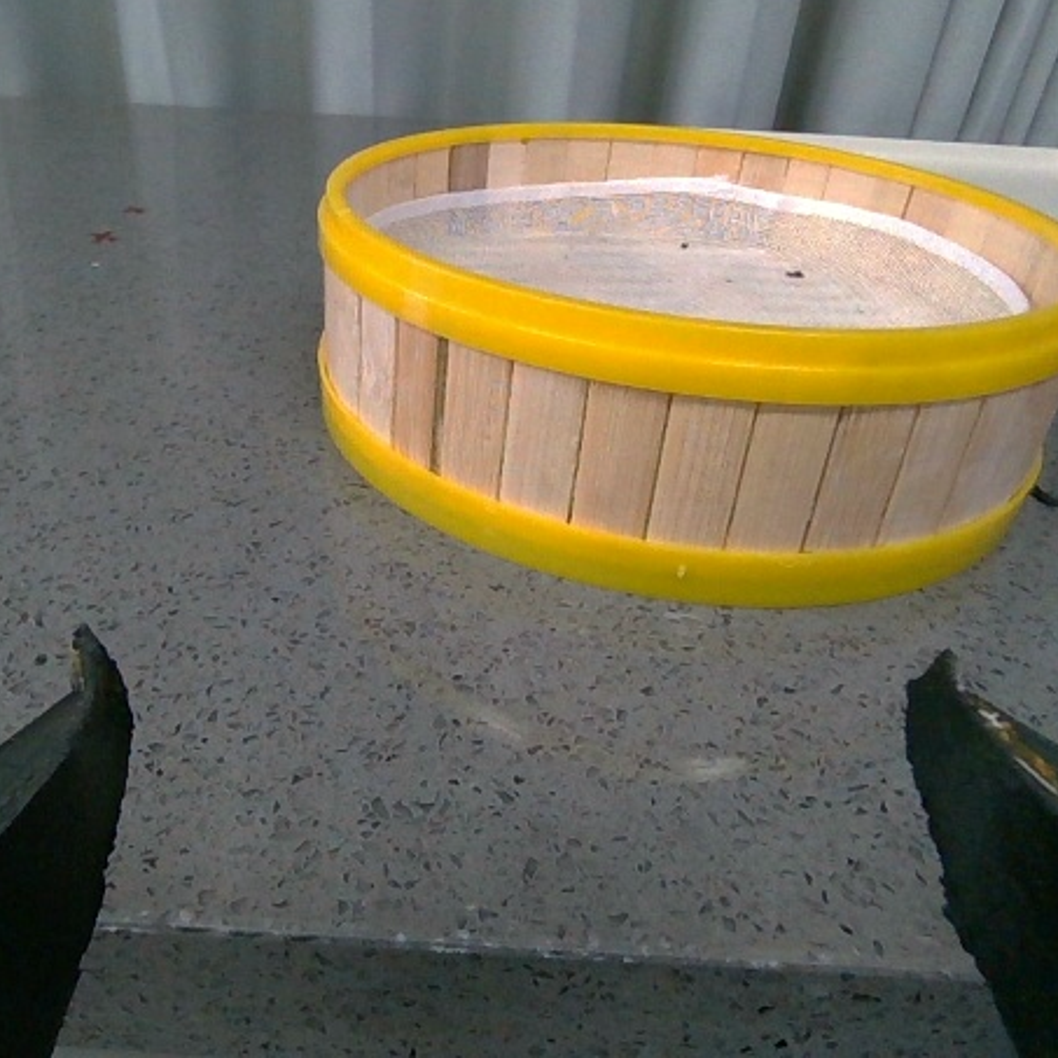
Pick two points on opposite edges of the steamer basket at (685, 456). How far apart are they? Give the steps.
Actual size ≈ 18.6 cm
Opposite edges: (326, 324), (1055, 405)
Apparent size = √((1055 - 326)² + (405 - 324)²) = 733 px
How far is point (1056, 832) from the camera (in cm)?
7.8
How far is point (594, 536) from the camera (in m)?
0.219
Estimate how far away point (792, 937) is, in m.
0.148
